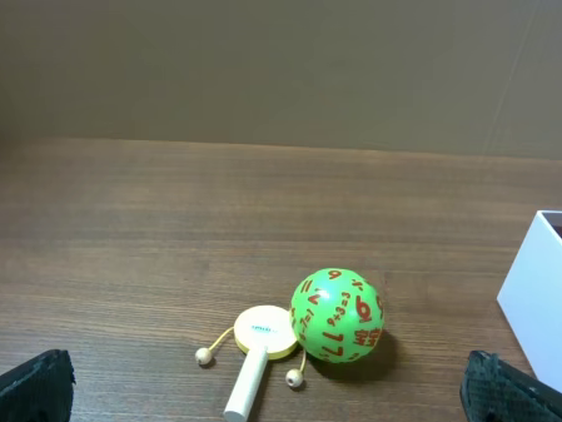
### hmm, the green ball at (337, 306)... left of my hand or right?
Right

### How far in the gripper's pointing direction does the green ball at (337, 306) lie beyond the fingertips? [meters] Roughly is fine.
Around 0.14 m

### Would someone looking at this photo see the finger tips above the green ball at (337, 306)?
No

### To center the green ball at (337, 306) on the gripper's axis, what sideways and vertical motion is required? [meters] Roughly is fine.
Right 0.04 m; down 0.09 m

